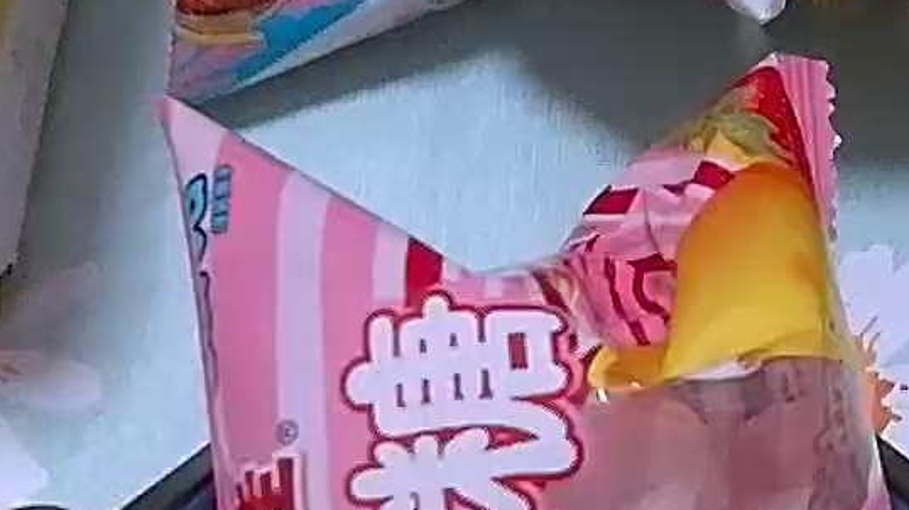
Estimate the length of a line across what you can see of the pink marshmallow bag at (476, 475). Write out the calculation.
Actual size ≈ 6.7 cm
Edges: (220, 502), (875, 435)
Size in the image = sqrt((875 - 220)^2 + (502 - 435)^2) = 658 px
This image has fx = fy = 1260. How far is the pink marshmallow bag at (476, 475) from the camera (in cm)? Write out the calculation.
Distance = focal length * actual size / size in the image = 1260 * 6.7 / 658 = 12.8 cm
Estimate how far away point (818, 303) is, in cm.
12.9
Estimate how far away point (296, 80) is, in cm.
22.3
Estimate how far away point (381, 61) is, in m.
0.226
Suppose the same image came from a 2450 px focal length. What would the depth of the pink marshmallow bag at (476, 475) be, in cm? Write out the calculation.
Distance = focal length * actual size / size in the image = 2450 * 6.7 / 658 = 24.9 cm
